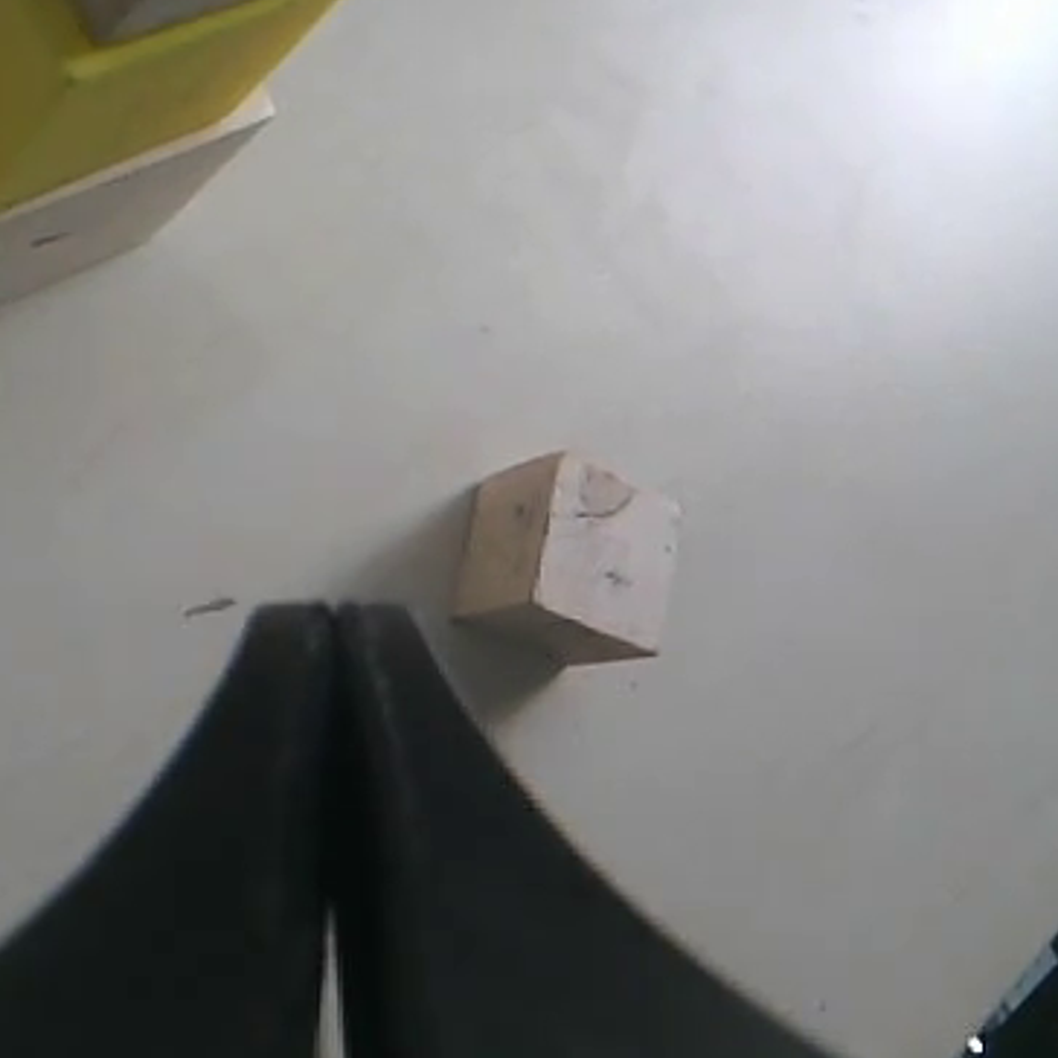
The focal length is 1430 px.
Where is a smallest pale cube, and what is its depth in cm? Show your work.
Location: (565, 571)
Opposite edges: (469, 538), (668, 580)
Apparent size = sqrt((668 - 469)^2 + (580 - 538)^2) = 203 px
Real size ≈ 5.1 cm
Depth = focal length * real size / apparent size = 1430 * 5.1 / 203 = 35.9 cm
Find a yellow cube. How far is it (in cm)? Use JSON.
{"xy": [30, 106], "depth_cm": 22.7}
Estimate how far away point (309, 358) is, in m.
0.378
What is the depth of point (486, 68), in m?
0.435
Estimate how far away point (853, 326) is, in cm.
47.2
